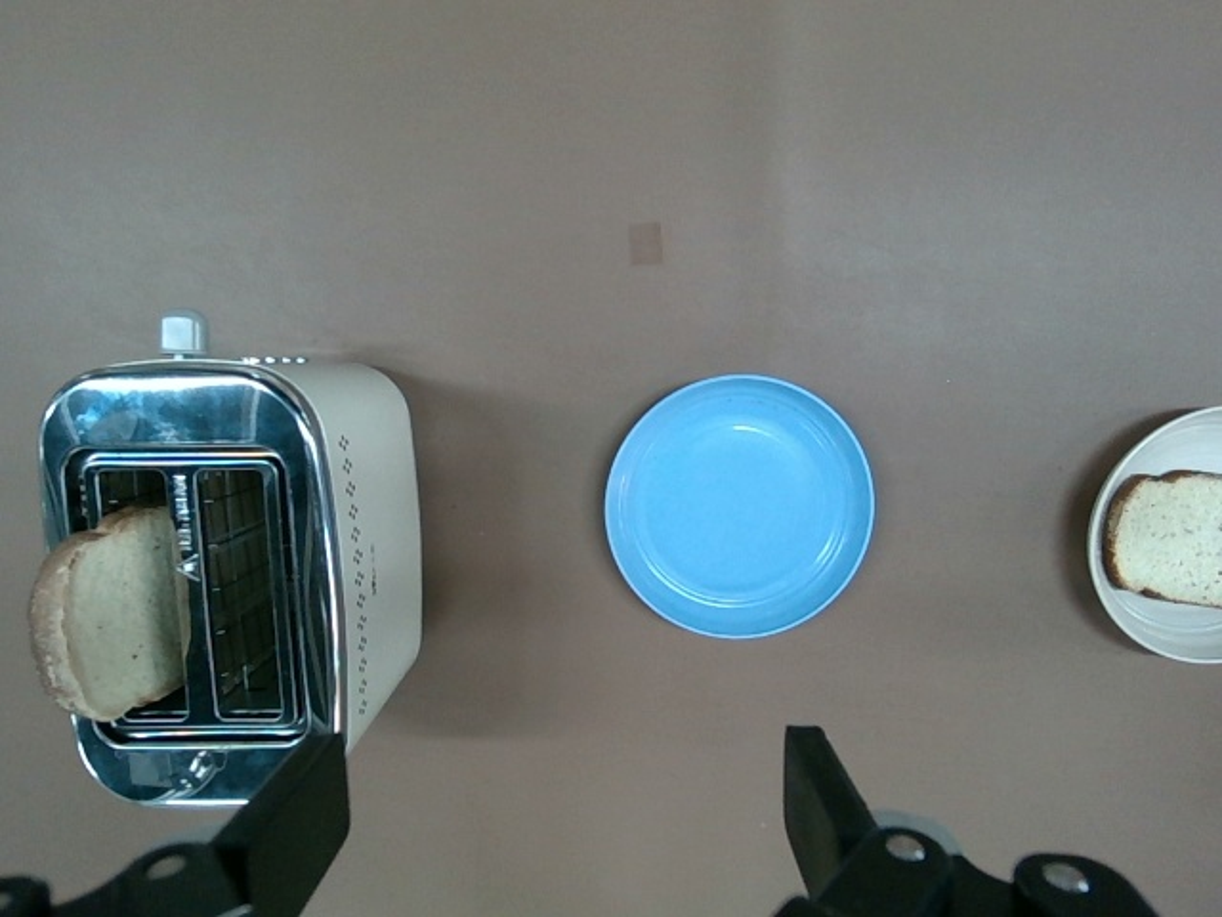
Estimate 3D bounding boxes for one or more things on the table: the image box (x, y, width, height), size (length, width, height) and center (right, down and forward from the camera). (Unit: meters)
1. blue plate: [605, 374, 269, 264]; [0.194, 0.192, 0.019]; [0.095, 0.037, 0.557] m

